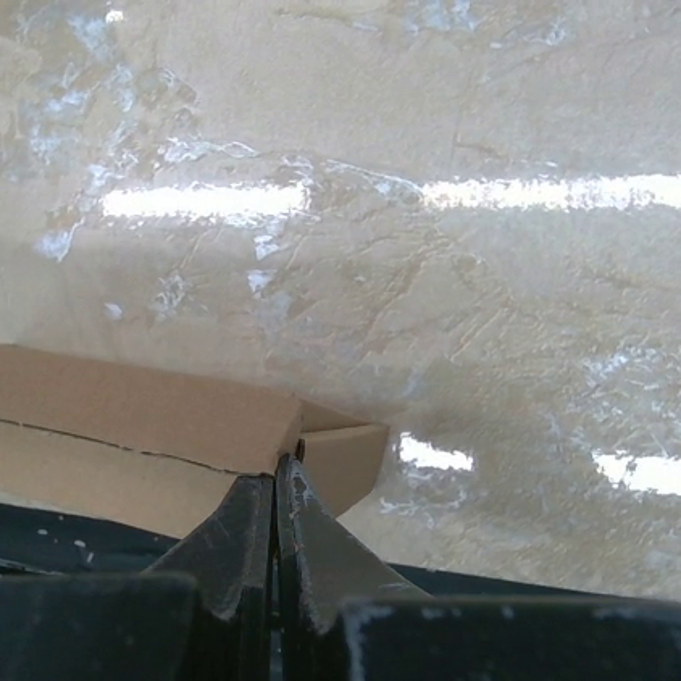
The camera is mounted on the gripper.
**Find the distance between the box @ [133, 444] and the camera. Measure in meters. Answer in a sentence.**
The box is at a depth of 0.153 metres.

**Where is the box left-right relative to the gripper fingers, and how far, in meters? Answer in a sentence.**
Measured sideways from the fingers, the position of the box is 0.034 metres to the left.

